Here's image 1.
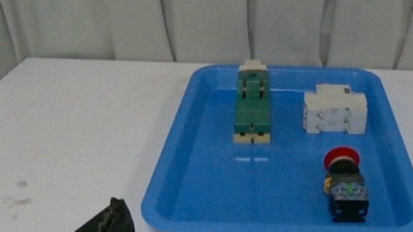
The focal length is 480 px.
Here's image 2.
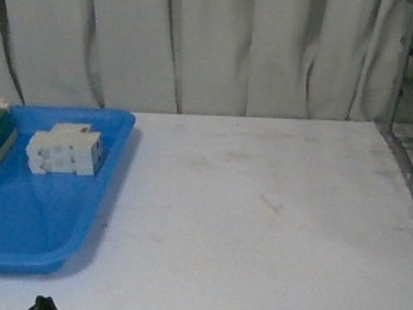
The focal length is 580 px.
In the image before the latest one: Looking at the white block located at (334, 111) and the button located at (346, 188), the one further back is the white block.
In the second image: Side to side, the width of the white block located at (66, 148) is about 0.084 m.
